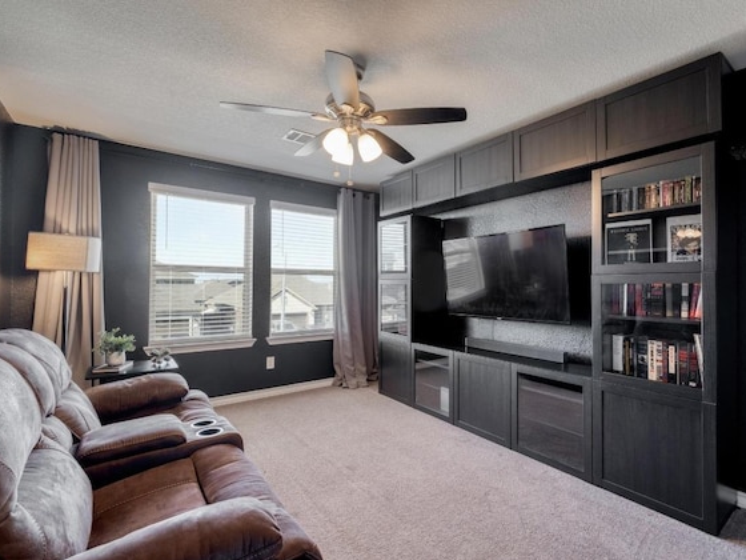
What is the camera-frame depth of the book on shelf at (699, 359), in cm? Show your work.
Edges: (696, 333), (702, 379)
True span parallel to the image plane ≈ 25.9 cm
Span in pixels = √((702 − 696)² + (379 − 333)²) = 46 px
Focal length ≈ 380 px
Distance = focal length × true span ÷ span in pixels = 380 × 25.9 ÷ 46 = 214.0 cm
